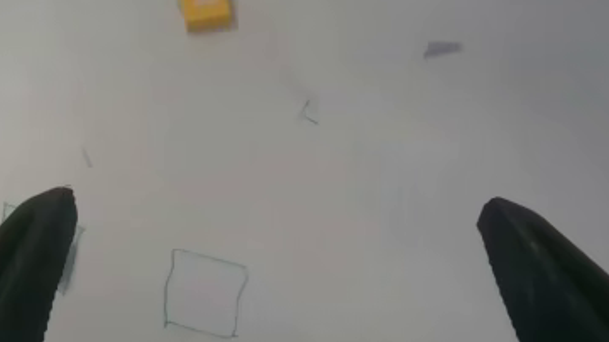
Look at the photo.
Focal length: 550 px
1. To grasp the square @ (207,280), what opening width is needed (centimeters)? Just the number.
4.8
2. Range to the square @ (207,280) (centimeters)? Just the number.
35.5
